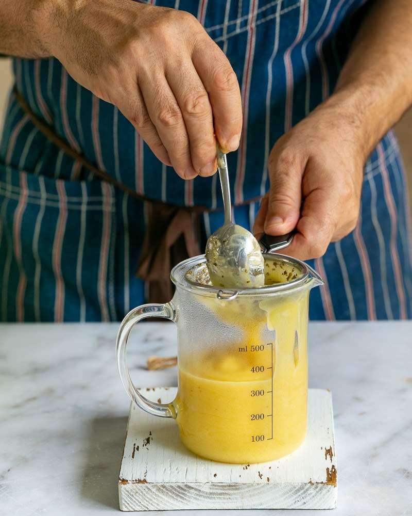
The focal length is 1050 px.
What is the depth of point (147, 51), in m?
0.741
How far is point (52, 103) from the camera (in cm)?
107.9
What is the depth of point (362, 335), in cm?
98.1
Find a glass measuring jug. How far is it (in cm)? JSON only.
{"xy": [235, 360], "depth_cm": 71.8}
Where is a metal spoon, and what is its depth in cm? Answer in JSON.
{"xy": [233, 246], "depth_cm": 73.6}
